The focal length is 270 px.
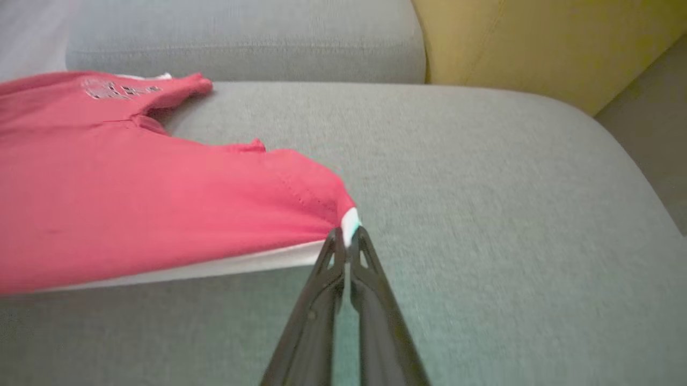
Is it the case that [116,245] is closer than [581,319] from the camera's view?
Yes

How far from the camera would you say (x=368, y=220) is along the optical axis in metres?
0.194

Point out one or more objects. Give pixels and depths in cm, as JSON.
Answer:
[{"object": "backrest", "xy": [242, 37], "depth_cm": 36.2}]

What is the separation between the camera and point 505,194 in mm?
220

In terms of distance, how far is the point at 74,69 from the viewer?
0.356 meters

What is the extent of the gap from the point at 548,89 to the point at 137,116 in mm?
508

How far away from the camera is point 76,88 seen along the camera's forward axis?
21.7 centimetres

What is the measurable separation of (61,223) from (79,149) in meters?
0.065

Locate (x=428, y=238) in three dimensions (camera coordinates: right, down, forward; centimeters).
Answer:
(6.1, 1.7, 19.2)

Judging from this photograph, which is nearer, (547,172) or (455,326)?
(455,326)

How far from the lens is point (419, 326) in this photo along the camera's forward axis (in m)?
0.163

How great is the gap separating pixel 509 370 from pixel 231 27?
483mm

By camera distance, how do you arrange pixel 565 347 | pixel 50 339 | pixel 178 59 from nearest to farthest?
pixel 50 339 < pixel 565 347 < pixel 178 59

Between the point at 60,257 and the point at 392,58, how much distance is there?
43.8 cm

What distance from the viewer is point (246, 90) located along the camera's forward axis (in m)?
0.262

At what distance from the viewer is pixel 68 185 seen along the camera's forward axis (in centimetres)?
16.6

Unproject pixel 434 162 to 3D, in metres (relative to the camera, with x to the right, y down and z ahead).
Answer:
(0.078, -0.046, 0.231)

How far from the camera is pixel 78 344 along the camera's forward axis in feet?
0.465
